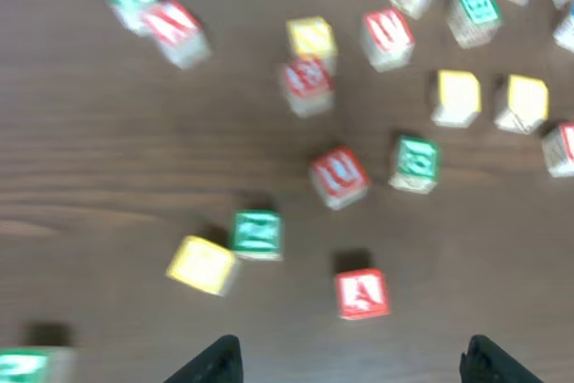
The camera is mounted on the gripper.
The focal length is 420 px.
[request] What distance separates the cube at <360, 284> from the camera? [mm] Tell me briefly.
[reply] I'd say 285 mm.
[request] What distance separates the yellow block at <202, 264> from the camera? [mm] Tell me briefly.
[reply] I'd say 277 mm.
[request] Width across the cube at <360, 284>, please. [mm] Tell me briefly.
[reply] 33 mm
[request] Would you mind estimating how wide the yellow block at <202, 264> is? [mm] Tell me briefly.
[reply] Best guess: 38 mm.
